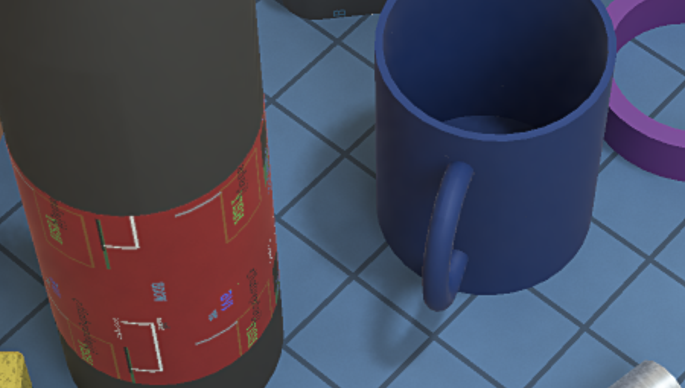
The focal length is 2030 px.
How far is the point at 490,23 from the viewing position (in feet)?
2.67

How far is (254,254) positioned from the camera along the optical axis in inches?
28.40

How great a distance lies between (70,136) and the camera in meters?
0.63

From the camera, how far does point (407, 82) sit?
0.82m

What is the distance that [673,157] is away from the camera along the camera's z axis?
0.84 meters

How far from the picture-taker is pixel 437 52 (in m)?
0.82

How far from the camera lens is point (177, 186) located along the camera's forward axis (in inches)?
25.68

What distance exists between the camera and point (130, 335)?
2.382 feet
